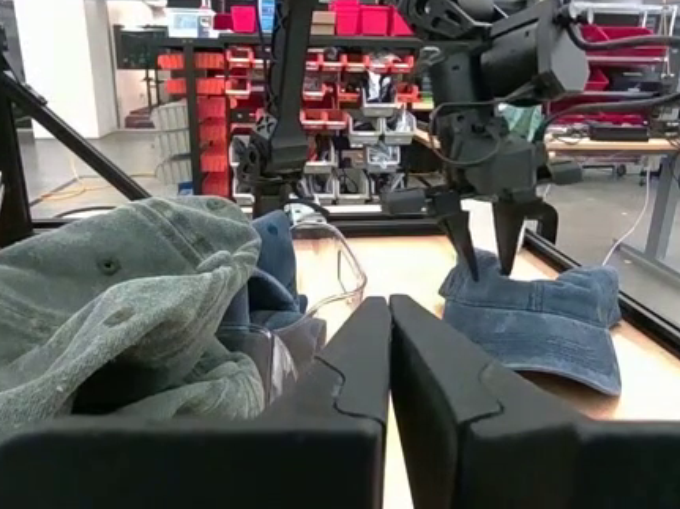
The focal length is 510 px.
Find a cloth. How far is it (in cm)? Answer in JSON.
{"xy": [540, 322], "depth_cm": 42.6}
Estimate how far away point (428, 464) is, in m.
0.073
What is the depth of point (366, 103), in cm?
227.3
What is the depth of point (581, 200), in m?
4.146
